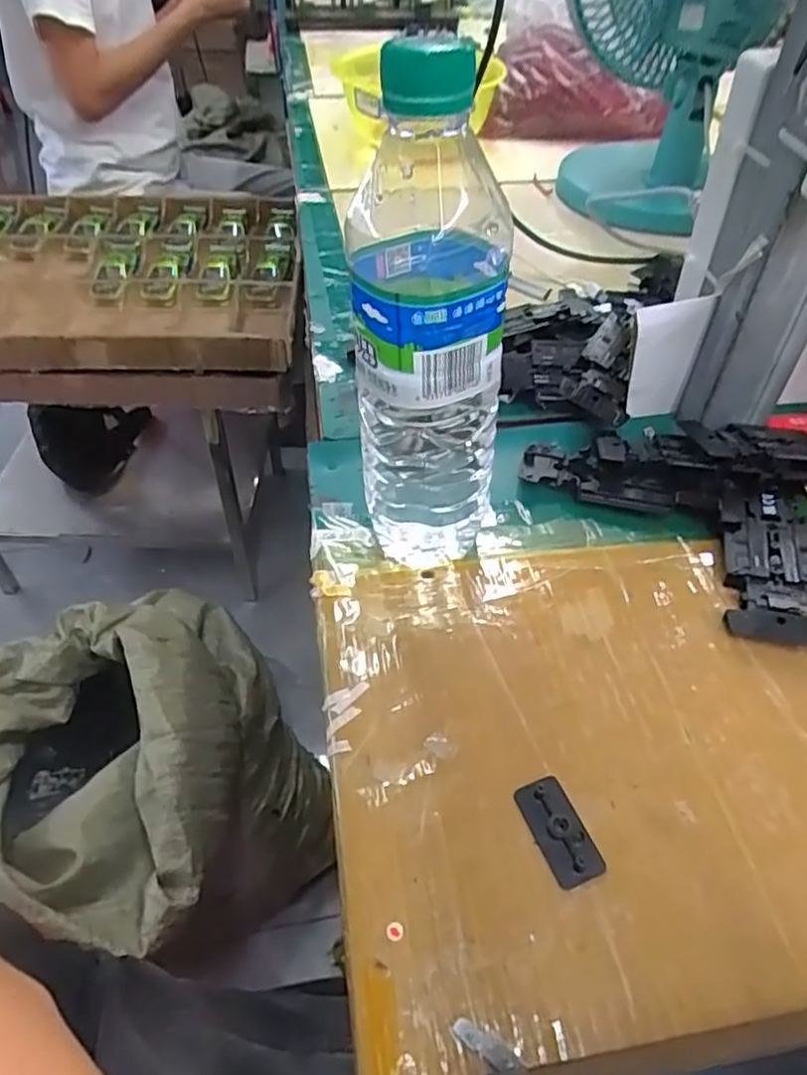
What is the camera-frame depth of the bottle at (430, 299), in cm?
31.1
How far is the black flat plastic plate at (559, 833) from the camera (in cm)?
27.0
